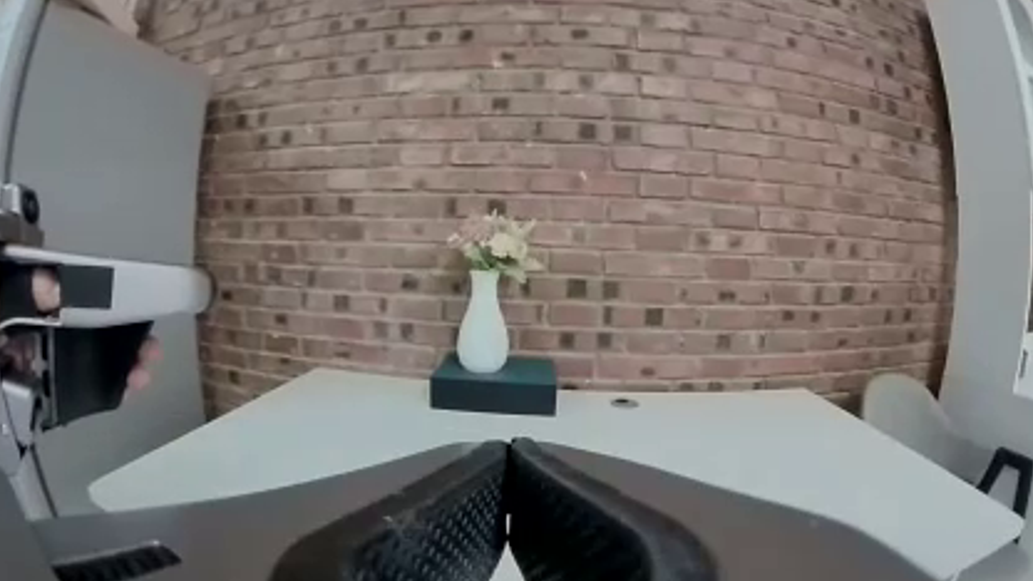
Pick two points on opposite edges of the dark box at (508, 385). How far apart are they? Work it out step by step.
Real span ≈ 24.2 cm
Opposite edges: (430, 384), (554, 387)
Span in pixels = √((554 - 430)² + (387 - 384)²) = 124 px
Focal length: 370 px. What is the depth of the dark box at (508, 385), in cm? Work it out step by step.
Distance from the camera = focal length × real span / span in pixels = 370 × 24.2 / 124 = 72.2 cm
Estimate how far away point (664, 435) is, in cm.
62.1
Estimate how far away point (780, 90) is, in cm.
79.2
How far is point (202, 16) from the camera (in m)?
0.909
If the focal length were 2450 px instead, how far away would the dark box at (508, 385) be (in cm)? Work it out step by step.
Distance from the camera = focal length × real span / span in pixels = 2450 × 24.2 / 124 = 478.1 cm
